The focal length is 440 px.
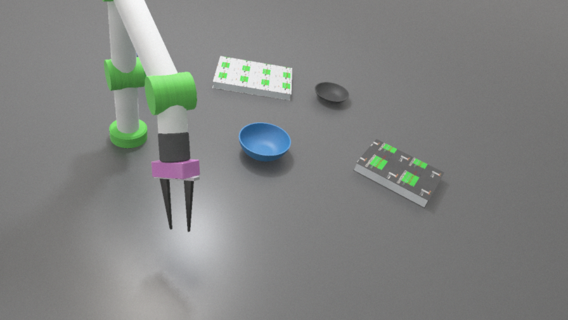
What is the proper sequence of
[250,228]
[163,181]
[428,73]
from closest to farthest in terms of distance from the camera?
1. [163,181]
2. [250,228]
3. [428,73]

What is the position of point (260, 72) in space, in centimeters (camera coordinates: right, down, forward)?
(-7.7, -28.6, 144.3)

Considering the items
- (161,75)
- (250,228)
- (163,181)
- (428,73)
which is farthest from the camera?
(428,73)

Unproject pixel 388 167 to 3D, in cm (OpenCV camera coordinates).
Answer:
(27.8, 1.9, 117.4)

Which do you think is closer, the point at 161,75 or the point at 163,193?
the point at 161,75

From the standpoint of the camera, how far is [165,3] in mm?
1770

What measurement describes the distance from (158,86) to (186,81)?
5.0 centimetres

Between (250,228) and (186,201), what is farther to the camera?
(250,228)

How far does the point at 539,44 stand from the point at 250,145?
1712 millimetres

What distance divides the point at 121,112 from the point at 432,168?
32.07 inches

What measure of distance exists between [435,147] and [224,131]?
24.83 inches

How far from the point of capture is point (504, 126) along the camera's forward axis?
1498mm

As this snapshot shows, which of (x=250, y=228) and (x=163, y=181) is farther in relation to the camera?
(x=250, y=228)

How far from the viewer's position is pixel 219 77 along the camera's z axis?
137.7 cm

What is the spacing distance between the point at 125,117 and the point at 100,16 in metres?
0.738

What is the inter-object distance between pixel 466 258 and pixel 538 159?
1.860ft

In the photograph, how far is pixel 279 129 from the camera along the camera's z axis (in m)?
1.191

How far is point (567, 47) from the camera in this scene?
85.63 inches

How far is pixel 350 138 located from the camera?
1293 mm

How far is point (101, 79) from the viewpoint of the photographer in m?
1.302

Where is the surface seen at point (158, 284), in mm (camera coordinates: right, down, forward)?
(-237, 233, 833)

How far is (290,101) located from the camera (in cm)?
138.3

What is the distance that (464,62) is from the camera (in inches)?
72.23
